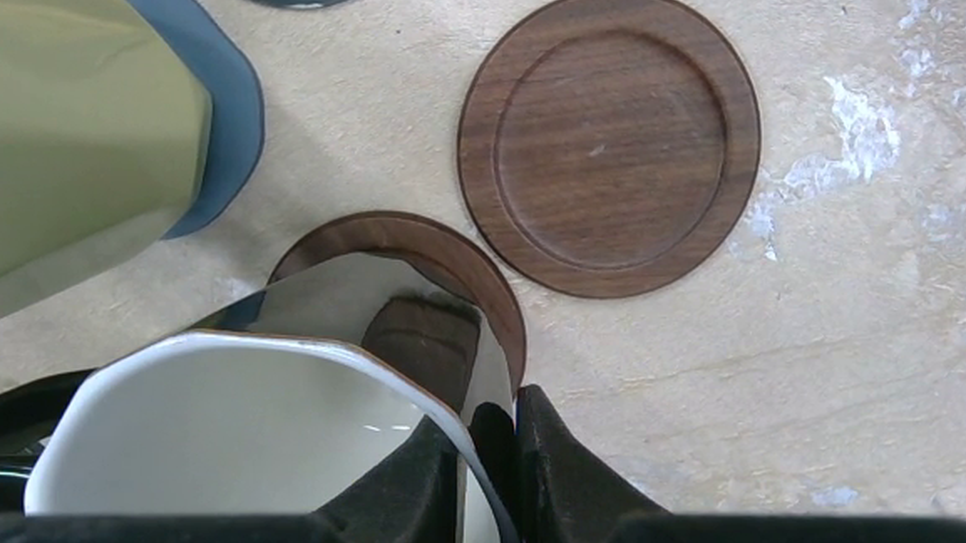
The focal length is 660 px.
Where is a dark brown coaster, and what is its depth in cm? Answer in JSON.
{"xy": [610, 126], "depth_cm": 19.4}
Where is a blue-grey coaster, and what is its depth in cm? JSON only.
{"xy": [163, 4], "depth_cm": 19.3}
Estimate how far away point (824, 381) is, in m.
0.222
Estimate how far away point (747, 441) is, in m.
0.230
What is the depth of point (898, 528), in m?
0.034
